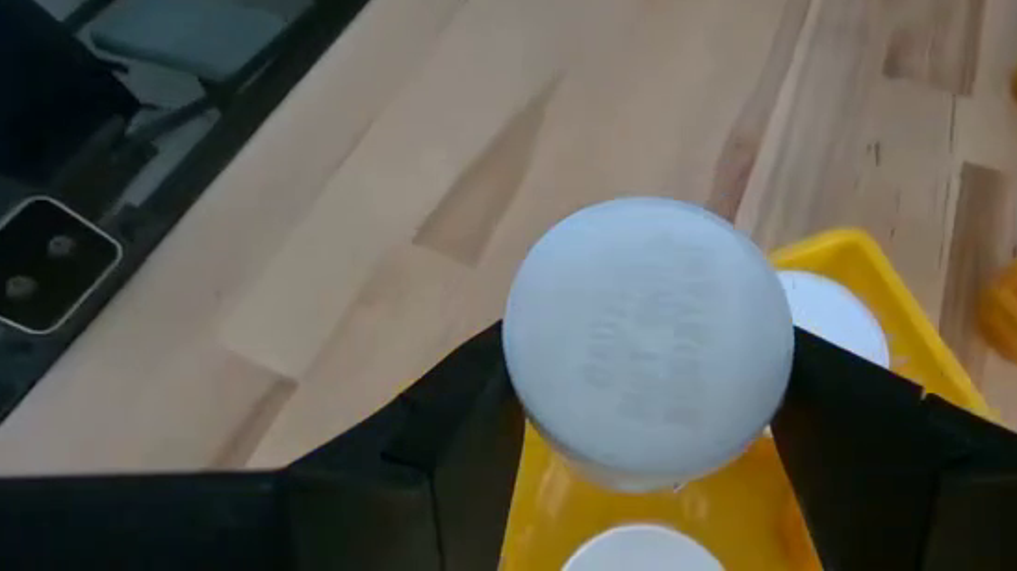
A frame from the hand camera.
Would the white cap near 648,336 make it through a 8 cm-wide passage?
yes
